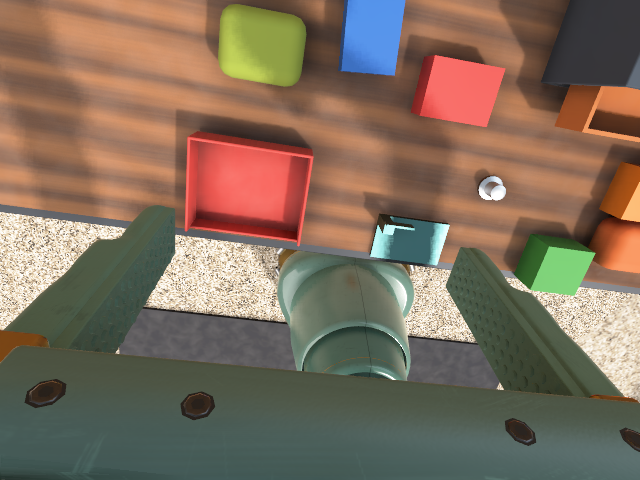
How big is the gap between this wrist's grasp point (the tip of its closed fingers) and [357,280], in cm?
99.9

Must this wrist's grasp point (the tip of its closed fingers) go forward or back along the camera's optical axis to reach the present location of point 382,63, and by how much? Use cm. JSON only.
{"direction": "forward", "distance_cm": 30.7}

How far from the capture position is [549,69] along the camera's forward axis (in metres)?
0.503

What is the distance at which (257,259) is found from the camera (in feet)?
4.893

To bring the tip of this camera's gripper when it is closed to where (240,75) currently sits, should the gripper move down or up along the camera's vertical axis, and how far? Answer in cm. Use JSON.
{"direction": "up", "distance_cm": 19.9}

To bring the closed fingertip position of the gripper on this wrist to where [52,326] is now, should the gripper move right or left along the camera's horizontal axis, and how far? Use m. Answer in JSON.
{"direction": "left", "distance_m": 0.056}

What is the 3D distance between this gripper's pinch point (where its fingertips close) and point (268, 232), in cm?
41.9

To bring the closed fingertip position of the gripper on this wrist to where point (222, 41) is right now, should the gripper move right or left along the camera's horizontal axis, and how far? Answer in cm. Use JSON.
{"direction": "left", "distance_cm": 11.1}

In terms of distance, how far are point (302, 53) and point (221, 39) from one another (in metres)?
0.094

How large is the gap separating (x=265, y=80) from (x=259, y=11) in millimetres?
71

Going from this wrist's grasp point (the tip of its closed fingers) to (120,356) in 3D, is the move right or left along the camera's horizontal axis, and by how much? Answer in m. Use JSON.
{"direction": "left", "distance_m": 0.032}

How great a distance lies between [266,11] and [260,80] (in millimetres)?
73

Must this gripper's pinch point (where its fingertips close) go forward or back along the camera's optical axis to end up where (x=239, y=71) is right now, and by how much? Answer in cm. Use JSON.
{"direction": "forward", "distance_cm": 29.7}

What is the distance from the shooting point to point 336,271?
3.899ft

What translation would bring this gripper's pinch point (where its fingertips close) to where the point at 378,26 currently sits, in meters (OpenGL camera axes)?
(0.068, 0.251, -0.292)

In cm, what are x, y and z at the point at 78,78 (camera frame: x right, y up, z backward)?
(-30.9, 20.7, -49.2)

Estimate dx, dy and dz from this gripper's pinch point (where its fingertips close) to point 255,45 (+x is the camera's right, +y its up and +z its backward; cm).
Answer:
(-7.3, 22.5, -28.5)

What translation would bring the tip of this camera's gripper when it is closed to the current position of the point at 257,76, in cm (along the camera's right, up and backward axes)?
(-7.4, 19.8, -30.2)

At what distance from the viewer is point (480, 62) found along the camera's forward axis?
50.6cm

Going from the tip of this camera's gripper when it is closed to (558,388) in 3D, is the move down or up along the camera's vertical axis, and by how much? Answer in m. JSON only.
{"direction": "down", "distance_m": 0.032}
